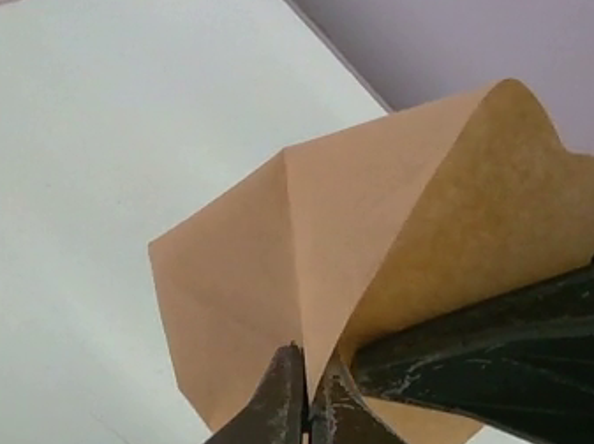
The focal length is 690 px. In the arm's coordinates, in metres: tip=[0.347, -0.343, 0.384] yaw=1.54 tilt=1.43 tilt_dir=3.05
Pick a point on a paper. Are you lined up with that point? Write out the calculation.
Paper: pixel (400, 219)
Spot straight below the gripper: (309, 363)
Offset right in the image ≈ 0.004 m
Offset up in the image ≈ 0.016 m
Image right, in the arm's axes = (cos(yaw), sin(yaw)) = (cos(1.54), sin(1.54)) = (0.031, 1.000)
Image up, in the arm's axes = (-sin(yaw), cos(yaw)) = (-1.000, 0.031)
Move = offset right × image right + offset up × image up = 0.004 × (0.031, 1.000) + 0.016 × (-1.000, 0.031) = (-0.016, 0.004) m
Target = tip + move = (0.347, -0.343) + (-0.016, 0.004) = (0.331, -0.339) m
Distance to move = √((-0.016)² + 0.004²) = 0.016 m
Lined up (within 0.02 m)? 0.016 < 0.02, so yes
